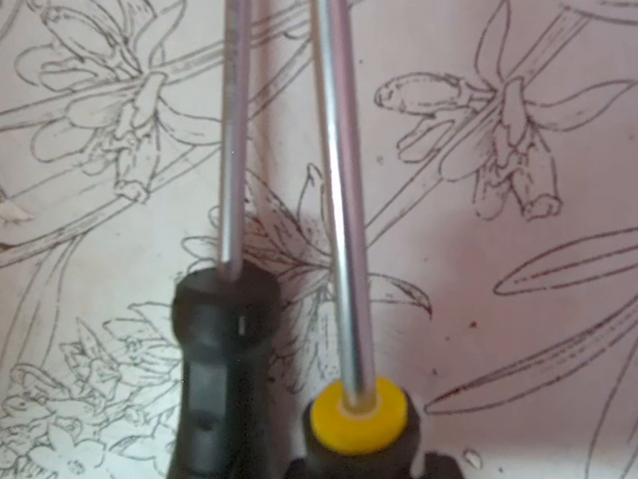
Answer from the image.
Operator: how far the surface at (493, 210) from the surface at (470, 353)
Answer in millimeters.
Robot: about 29 mm
Operator: What's the distance to the surface at (29, 405) from the camera position, in millimeters?
Robot: about 144 mm
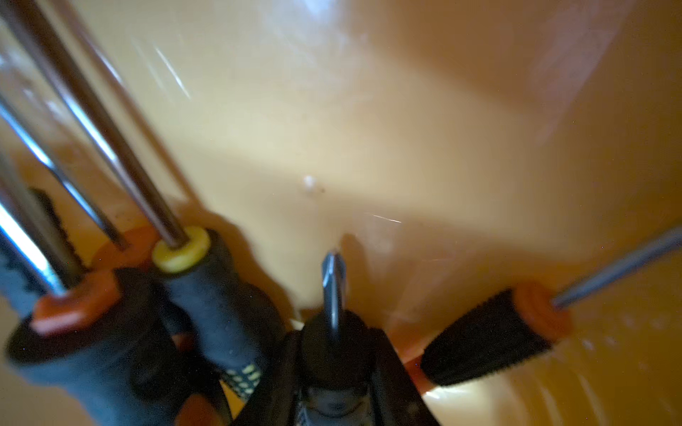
Operator: how far the surface at (427, 132) from the surface at (362, 364)
Answer in millimeters.
Robot: about 66 mm
Operator: What's the distance to the surface at (118, 274) from the camera position, in millimeters?
Robot: about 64 mm
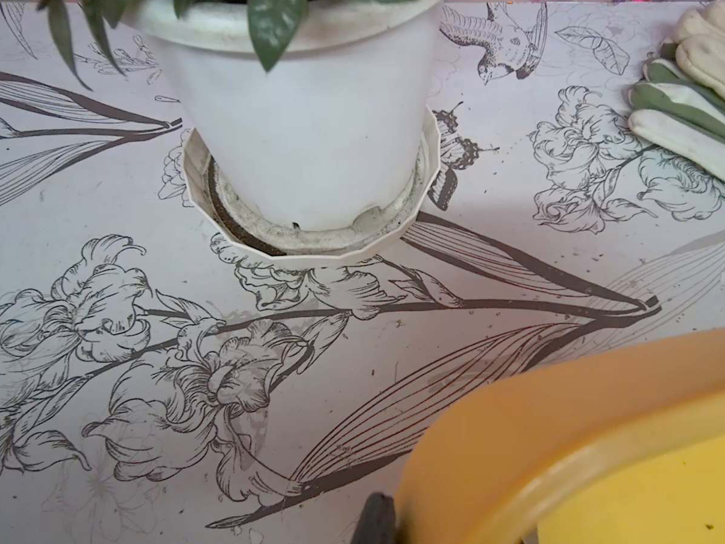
Operator: how far the surface at (466, 264) from the surface at (315, 388)
Answer in millimeters.
Robot: about 115 mm
Operator: What's the distance to the surface at (466, 264) from the camera position, in millimeters?
Robot: about 252 mm
